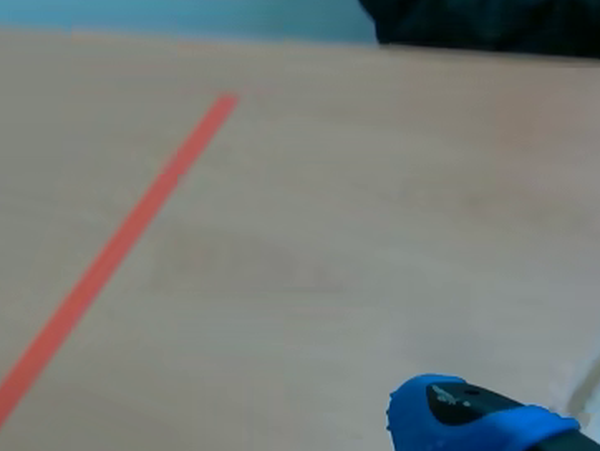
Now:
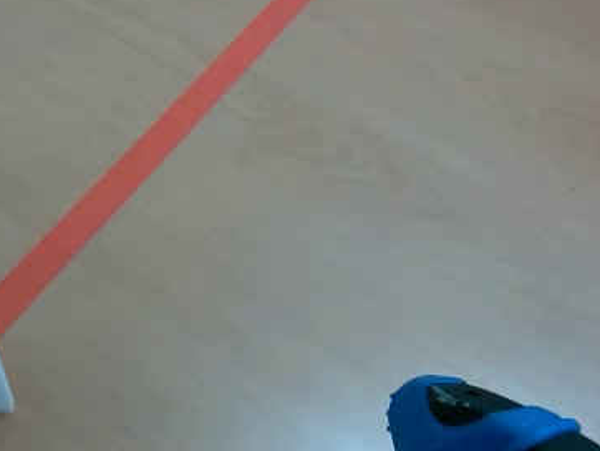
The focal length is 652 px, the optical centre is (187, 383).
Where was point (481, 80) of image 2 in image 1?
[354, 173]
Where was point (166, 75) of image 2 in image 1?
[90, 238]
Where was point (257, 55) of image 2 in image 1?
[162, 204]
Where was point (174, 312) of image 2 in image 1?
[112, 420]
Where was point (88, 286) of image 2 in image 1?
[39, 415]
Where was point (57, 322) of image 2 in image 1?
[15, 450]
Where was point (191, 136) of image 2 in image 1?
[114, 279]
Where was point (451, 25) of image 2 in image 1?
[322, 139]
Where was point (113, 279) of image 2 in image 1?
[59, 405]
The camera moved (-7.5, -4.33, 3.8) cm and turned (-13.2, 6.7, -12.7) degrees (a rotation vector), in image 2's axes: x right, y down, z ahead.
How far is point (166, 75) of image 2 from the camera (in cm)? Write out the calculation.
Same point in image 1: (90, 238)
Lens distortion: small
Corrected for the turn = (90, 238) rotated by (13.2, -6.7, 12.7) degrees = (55, 35)
Shift in x = 55 - 166 = -111 px
Pixels from centre = 55 - 187 = -132 px
Depth = (focal length * move right - pixels from centre * move ahead) / shift = (652 * (-7.5) - (-132) * 3.8) / (-111) = (-4890 - (-501.6)) / (-111) = -4388.4 / (-111) = 39.5 cm
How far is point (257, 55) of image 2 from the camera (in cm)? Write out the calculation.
Same point in image 1: (162, 204)
Lens distortion: small
Corrected for the turn = (162, 204) rotated by (13.2, -6.7, 12.7) degrees = (141, 17)
Shift in x = 141 - 257 = -116 px
Pixels from centre = 141 - 187 = -46 px
Depth = (focal length * move right - pixels from centre * move ahead) / shift = (652 * (-7.5) - (-46) * 3.8) / (-116) = (-4890 - (-174.8)) / (-116) = -4715.2 / (-116) = 40.6 cm
